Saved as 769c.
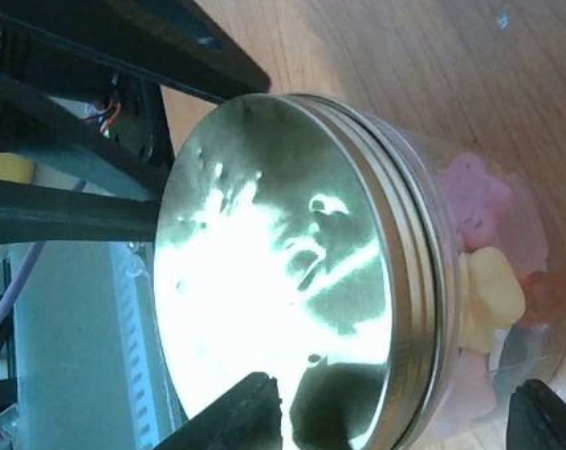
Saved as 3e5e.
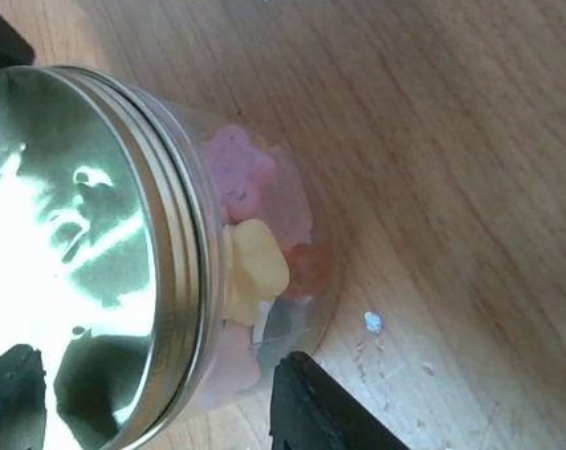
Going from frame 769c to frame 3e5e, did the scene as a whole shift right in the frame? no
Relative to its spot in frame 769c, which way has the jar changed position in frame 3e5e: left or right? left
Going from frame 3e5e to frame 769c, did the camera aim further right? no
